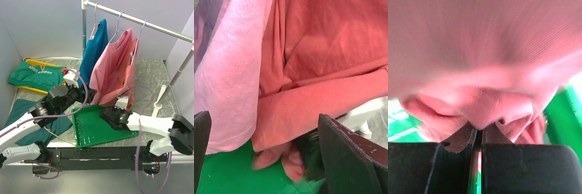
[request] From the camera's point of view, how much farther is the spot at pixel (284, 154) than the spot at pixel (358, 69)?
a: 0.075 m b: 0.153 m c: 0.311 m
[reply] b
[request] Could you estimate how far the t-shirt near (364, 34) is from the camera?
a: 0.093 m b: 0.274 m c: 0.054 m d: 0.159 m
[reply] b
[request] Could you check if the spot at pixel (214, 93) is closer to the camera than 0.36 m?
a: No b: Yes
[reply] b
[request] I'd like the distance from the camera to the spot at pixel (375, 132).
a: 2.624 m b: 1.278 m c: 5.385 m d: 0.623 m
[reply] d
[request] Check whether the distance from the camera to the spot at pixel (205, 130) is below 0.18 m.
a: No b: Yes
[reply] b
